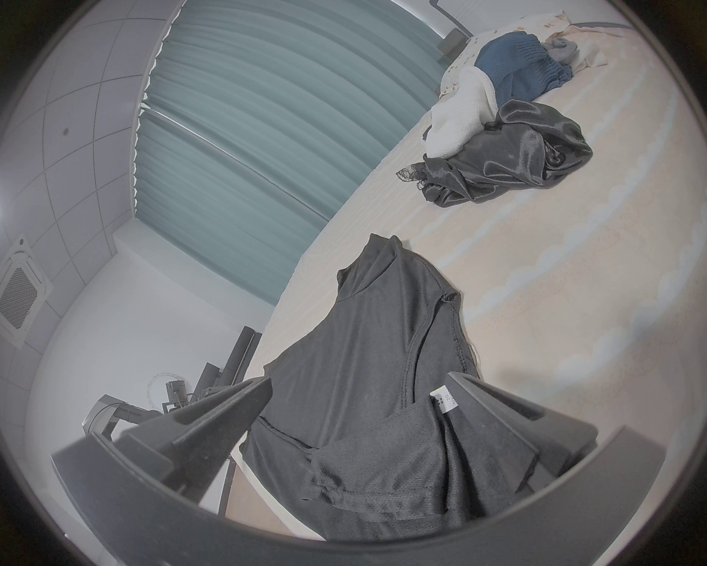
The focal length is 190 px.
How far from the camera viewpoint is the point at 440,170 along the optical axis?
22.8 cm

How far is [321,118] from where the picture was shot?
1113 millimetres

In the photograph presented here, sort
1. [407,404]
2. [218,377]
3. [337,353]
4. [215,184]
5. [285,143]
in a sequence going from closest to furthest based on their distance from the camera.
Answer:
[407,404] < [337,353] < [285,143] < [215,184] < [218,377]

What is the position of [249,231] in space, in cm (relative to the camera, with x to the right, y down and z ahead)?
(-108.3, -53.7, 181.7)

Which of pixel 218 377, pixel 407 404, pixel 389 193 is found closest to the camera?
pixel 407 404

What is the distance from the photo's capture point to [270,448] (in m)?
0.282

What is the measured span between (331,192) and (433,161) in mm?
1416

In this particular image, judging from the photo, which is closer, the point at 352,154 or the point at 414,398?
the point at 414,398

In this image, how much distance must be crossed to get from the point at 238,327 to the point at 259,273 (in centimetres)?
76.6

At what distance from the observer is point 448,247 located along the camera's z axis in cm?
20.9

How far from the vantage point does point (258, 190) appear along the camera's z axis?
1.518 metres

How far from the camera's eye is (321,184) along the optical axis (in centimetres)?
145.9

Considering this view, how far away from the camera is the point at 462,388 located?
7.2 cm

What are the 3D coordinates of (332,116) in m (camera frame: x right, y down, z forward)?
(-0.147, -1.192, 1.100)

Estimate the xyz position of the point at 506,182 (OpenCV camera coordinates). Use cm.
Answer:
(16.4, -10.7, 15.5)

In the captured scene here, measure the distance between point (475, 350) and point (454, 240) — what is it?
5.21 inches

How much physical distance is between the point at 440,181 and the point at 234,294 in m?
2.736

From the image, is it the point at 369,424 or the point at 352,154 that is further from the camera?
the point at 352,154

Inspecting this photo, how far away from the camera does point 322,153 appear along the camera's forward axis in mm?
1287

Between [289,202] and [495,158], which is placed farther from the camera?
[289,202]

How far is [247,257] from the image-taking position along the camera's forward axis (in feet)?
6.741

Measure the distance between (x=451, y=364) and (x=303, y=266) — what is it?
1102 mm

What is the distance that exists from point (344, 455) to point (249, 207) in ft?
6.542
